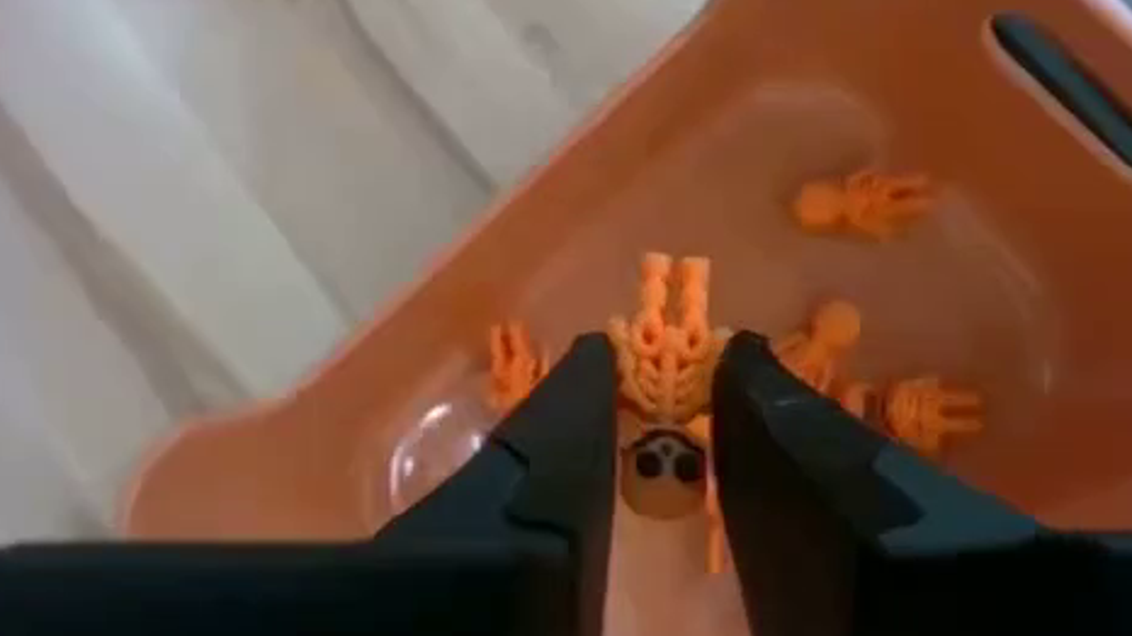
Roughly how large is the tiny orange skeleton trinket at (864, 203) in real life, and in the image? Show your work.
Actual size ~ 3.5 cm
Endpoints: (795, 197), (928, 210)
Apparent size = sqrt((928 - 795)**2 + (210 - 197)**2) = 134 px
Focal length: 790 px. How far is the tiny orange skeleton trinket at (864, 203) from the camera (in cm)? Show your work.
Depth = focal length * actual size / apparent size = 790 * 3.5 / 134 = 20.6 cm
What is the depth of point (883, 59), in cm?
19.1
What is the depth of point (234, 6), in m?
0.239
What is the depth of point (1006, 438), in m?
0.196
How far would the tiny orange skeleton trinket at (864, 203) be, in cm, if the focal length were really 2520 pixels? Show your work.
Depth = focal length * actual size / apparent size = 2520 * 3.5 / 134 = 65.8 cm
